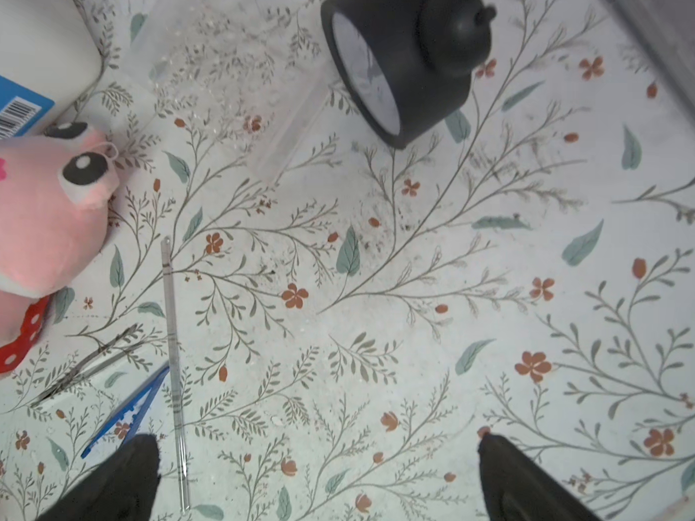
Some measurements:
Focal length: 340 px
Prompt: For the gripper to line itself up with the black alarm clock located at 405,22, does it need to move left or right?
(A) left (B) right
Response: (B)

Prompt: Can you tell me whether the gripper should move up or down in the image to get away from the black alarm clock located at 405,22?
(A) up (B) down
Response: (B)

